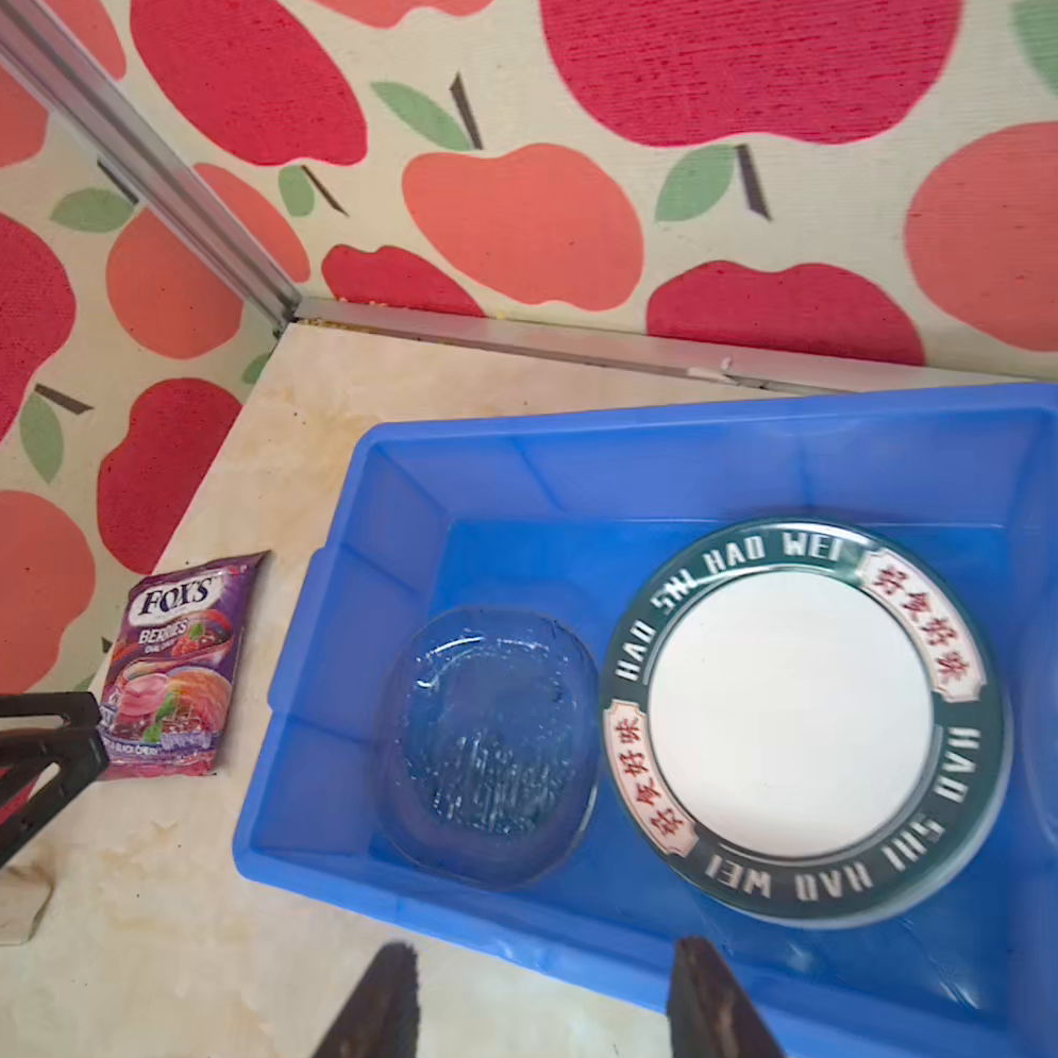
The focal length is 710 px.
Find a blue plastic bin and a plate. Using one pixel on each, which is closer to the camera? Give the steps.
Blue plastic bin: at (959, 1002), depth ~ 29.6 cm
Plate: at (803, 704), depth ~ 34.5 cm
Comparison: 29.6 < 34.5
Answer: blue plastic bin
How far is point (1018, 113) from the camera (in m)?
0.30
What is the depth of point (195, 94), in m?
0.52
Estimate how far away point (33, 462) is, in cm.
58.9
